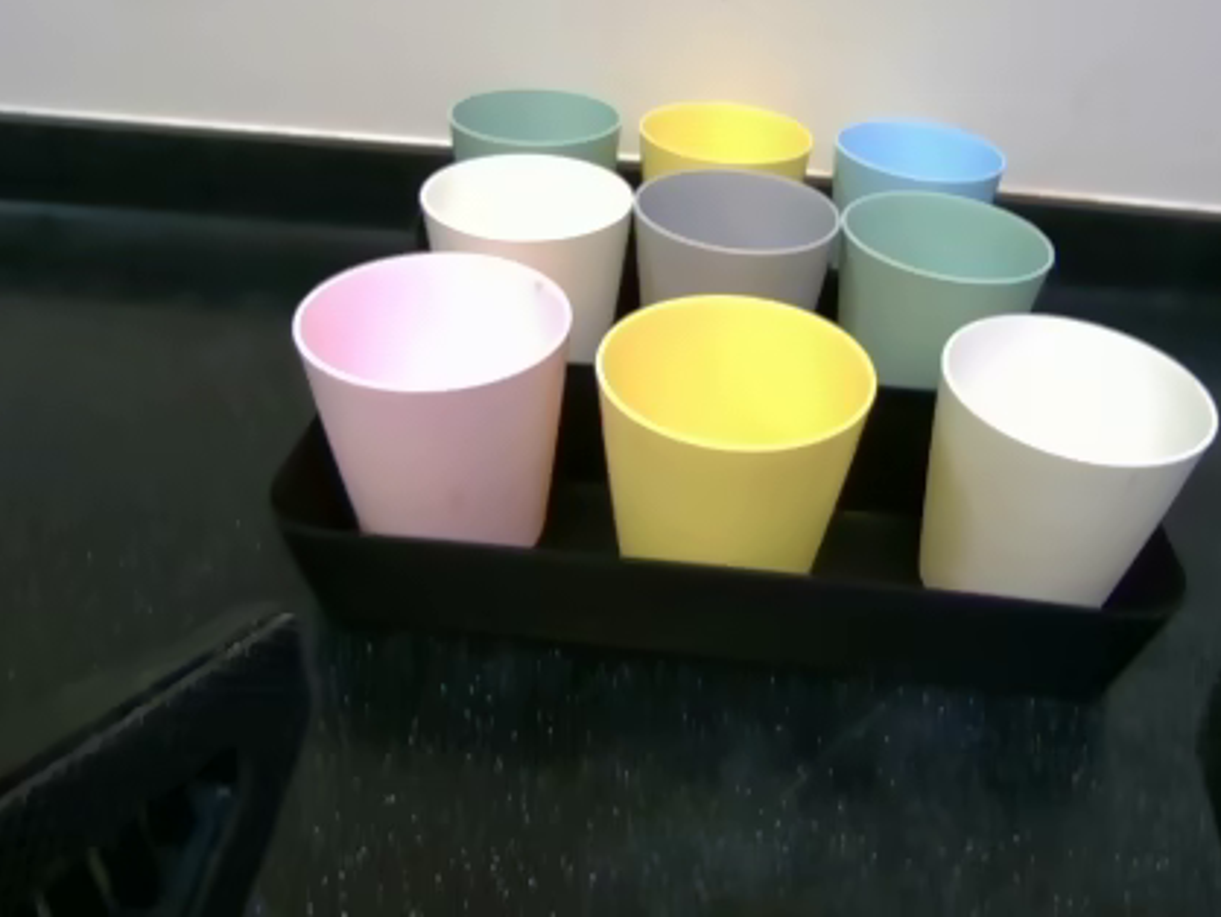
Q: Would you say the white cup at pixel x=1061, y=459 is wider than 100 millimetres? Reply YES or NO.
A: NO.
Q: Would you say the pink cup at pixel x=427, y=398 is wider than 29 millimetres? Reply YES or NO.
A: YES.
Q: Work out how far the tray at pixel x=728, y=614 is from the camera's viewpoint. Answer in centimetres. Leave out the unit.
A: 27.3
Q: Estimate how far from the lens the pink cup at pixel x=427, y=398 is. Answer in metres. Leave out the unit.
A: 0.242
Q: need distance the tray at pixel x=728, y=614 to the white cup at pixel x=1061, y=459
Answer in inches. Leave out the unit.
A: 4.0
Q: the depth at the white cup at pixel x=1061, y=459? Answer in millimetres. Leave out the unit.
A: 236
